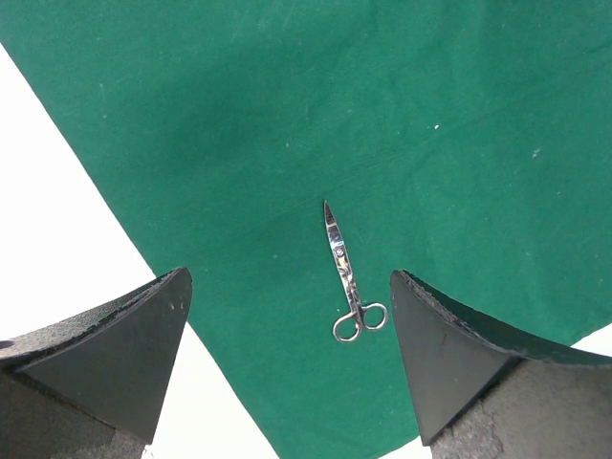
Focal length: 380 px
Q1. Of the spot at (291, 397) and the spot at (459, 100), which has the smaller depth?
A. the spot at (291, 397)
B. the spot at (459, 100)
A1. B. the spot at (459, 100)

Q2. Need to know the nearer one: the spot at (211, 157) or the spot at (184, 302).
A. the spot at (184, 302)
B. the spot at (211, 157)
A2. A. the spot at (184, 302)

Q3. From the camera's point of view, is the spot at (29, 401) or the spot at (107, 259) farther away?
A. the spot at (107, 259)
B. the spot at (29, 401)
A3. A. the spot at (107, 259)

